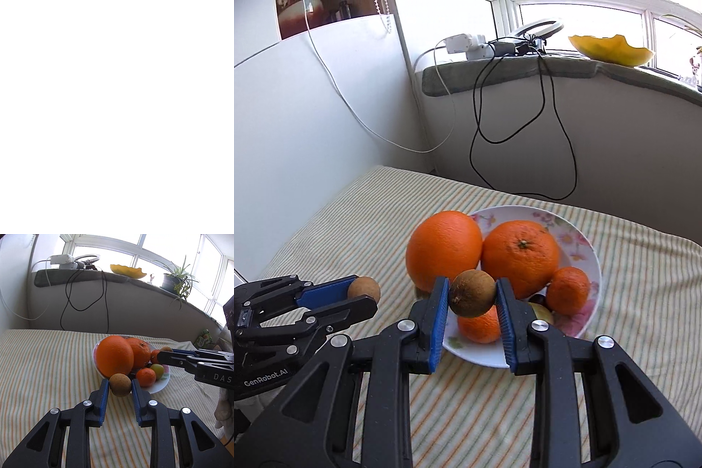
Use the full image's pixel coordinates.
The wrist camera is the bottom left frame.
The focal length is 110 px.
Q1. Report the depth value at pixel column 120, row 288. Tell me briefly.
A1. The camera depth at pixel column 120, row 288 is 438 mm.

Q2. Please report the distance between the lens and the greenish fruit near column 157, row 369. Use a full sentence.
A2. Relative to the camera, the greenish fruit near column 157, row 369 sits at a depth of 210 mm.

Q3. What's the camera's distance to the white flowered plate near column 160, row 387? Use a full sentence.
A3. From where the picture was taken, the white flowered plate near column 160, row 387 is about 192 mm away.

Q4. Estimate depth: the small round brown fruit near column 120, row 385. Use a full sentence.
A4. The z-distance from the camera to the small round brown fruit near column 120, row 385 is 110 mm.

